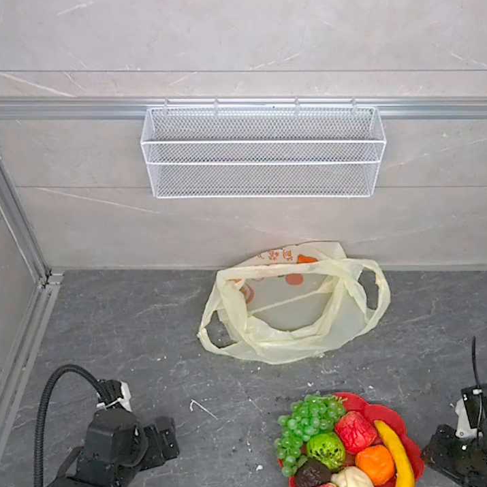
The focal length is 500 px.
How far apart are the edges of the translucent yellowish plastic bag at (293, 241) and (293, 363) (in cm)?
30.1
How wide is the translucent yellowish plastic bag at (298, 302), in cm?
37.7
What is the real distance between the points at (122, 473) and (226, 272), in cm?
51.5
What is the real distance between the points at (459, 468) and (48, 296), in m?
0.97
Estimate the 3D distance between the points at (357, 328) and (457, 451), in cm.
39.1
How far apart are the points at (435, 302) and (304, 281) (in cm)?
31.3
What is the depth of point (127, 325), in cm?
112.5
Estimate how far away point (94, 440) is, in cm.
63.0
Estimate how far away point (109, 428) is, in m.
0.63
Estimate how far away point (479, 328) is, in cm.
112.2
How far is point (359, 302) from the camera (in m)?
1.10
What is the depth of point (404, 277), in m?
1.22
